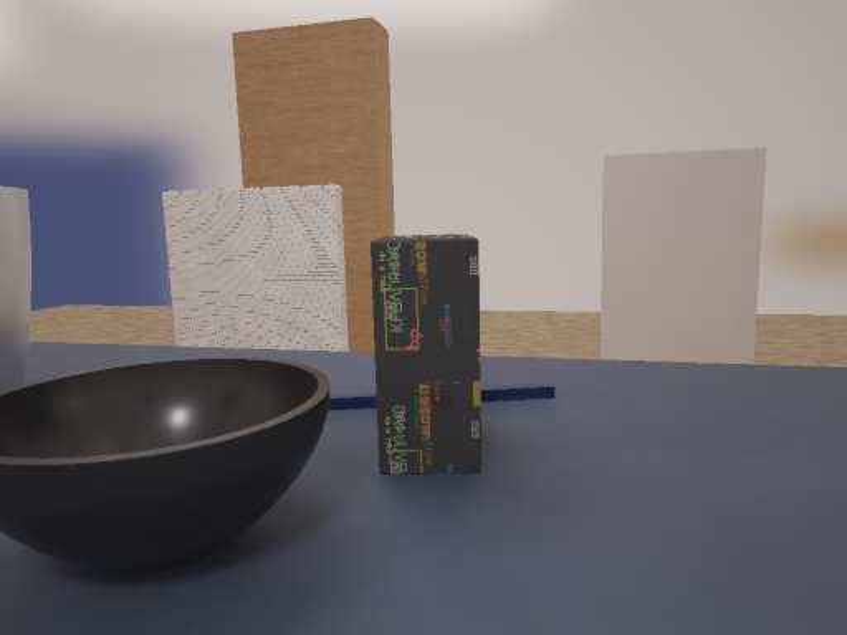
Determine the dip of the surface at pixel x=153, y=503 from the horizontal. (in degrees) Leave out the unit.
69
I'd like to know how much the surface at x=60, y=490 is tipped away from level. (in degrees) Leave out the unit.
79
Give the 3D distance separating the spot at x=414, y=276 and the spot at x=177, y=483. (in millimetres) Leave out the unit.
128
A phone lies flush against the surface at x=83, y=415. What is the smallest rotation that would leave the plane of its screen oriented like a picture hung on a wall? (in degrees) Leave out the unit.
24
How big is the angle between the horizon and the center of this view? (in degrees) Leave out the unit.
9
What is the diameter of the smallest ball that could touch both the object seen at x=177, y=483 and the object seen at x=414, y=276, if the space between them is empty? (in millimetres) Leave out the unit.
27
